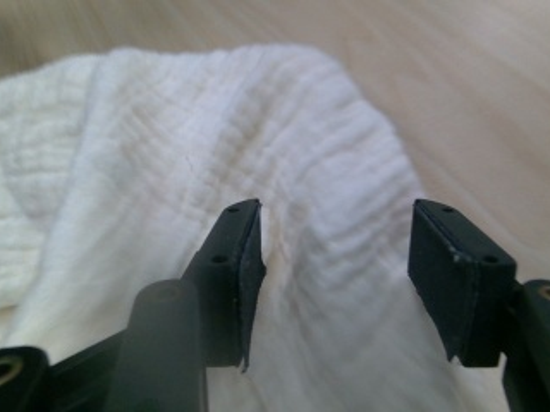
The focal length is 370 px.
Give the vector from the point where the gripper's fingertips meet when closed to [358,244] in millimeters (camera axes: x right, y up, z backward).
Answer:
(8, -5, -1)

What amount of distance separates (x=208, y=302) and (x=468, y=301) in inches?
1.92

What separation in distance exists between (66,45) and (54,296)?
0.624 feet

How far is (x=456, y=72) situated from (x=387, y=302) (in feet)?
0.394

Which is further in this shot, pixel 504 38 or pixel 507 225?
pixel 504 38

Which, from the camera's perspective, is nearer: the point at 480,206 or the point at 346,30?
the point at 480,206

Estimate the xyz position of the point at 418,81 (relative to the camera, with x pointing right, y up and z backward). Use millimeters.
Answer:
(67, 58, -168)

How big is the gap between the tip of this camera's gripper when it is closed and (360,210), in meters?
0.012

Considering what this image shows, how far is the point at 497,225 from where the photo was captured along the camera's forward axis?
12.7 centimetres

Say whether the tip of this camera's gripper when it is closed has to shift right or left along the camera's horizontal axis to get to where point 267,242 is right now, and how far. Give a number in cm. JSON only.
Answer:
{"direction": "left", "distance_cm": 2.0}

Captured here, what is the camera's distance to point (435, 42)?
0.177m

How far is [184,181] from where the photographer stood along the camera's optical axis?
0.487ft

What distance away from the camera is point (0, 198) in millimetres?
178

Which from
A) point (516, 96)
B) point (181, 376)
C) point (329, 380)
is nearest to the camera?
point (181, 376)

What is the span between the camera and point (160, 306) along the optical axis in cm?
6.6

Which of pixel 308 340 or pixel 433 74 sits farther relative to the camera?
pixel 433 74

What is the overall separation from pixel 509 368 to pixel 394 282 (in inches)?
1.67

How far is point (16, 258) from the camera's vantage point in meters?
0.160

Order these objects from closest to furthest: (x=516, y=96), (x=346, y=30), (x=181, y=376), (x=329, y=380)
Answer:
(x=181, y=376) → (x=329, y=380) → (x=516, y=96) → (x=346, y=30)

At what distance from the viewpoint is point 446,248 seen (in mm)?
75

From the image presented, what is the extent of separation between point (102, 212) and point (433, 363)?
126 millimetres

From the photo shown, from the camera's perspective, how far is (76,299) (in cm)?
12.3

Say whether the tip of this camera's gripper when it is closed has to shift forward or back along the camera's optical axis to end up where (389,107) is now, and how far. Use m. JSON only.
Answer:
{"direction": "forward", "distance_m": 0.053}

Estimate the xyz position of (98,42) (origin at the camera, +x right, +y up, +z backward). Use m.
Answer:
(-0.109, 0.103, -0.241)

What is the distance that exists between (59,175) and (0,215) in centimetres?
3.2

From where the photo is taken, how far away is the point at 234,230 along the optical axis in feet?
0.280

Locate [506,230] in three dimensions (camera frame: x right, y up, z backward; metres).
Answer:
(0.082, -0.009, -0.126)
